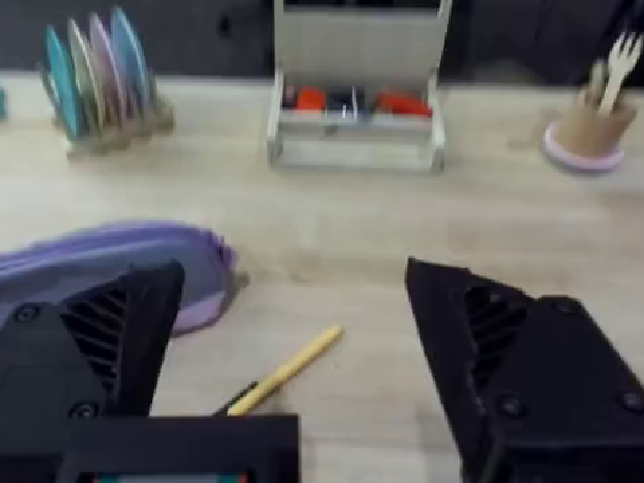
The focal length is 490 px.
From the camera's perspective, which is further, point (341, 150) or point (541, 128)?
point (541, 128)

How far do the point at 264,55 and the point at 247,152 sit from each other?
1.922 m

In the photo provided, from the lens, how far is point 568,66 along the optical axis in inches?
88.60

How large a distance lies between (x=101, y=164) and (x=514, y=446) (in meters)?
0.525

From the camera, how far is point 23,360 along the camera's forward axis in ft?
0.383

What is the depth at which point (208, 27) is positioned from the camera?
244.9 centimetres

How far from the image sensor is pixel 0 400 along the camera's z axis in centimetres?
10.6

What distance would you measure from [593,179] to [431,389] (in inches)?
12.35

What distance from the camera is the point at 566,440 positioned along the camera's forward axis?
0.103 metres

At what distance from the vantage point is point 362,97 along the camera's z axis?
56.3 centimetres

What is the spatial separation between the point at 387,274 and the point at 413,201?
0.097 meters

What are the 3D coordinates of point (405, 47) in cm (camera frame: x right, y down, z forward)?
(9.0, -21.0, 53.4)

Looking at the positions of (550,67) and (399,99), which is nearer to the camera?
(399,99)

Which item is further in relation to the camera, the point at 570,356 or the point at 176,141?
the point at 176,141

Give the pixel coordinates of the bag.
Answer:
(78, 285)

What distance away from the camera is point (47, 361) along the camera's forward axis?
117mm

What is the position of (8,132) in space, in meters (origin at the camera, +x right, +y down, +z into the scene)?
(-0.369, -0.129, 0.554)

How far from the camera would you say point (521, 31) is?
7.583 feet
